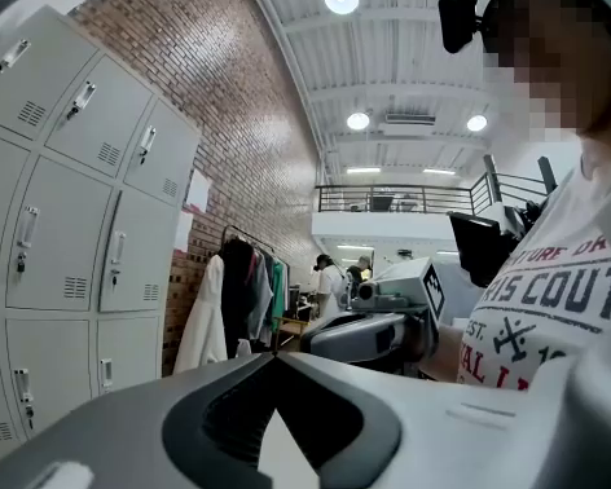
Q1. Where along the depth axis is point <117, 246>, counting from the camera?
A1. 472mm

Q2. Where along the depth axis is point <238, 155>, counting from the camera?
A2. 1931mm

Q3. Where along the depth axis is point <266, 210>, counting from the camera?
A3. 2596mm

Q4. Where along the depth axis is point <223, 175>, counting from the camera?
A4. 1698mm

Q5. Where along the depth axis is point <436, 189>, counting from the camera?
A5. 4909mm

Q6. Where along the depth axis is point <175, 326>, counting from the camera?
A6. 1135mm

